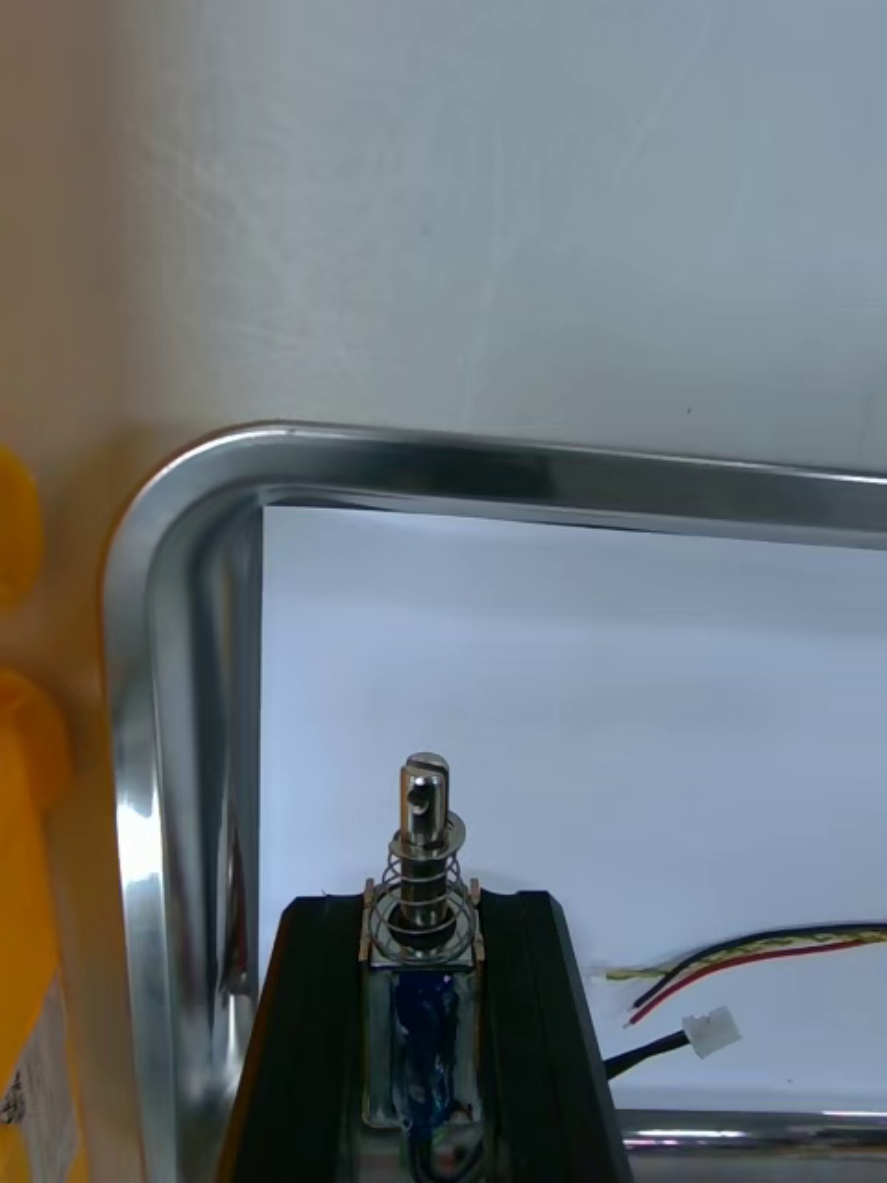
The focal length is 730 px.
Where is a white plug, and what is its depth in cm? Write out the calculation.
Position in the image: (719, 1028)
Edge pixels: (690, 1040), (733, 1018)
Size in pixels = √((733 - 690)² + (1040 - 1018)²) = 48 px
Real size ≈ 1.6 cm
Depth = focal length · real size / size in pixels = 730 · 1.6 / 48 = 24.3 cm
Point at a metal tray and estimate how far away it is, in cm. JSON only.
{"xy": [183, 581], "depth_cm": 15.5}
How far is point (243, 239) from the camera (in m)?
0.153
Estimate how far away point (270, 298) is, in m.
0.157
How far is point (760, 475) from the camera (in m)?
0.147
